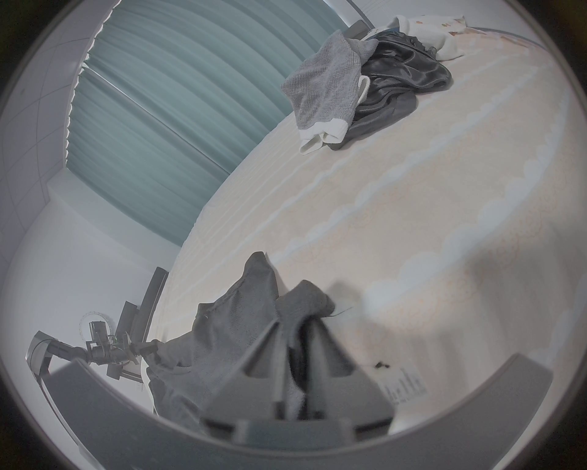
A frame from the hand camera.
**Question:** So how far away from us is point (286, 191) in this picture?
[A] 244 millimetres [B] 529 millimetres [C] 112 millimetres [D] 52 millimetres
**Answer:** A

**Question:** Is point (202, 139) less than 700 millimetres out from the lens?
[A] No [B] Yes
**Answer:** A

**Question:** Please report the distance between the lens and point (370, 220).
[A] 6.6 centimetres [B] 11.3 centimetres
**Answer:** B

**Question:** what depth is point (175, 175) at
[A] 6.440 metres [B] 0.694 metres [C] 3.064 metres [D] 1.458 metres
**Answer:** D

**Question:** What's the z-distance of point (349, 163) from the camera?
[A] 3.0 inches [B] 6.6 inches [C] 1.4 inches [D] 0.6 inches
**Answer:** B

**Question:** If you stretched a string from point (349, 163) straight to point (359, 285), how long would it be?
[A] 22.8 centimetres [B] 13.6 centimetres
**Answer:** B

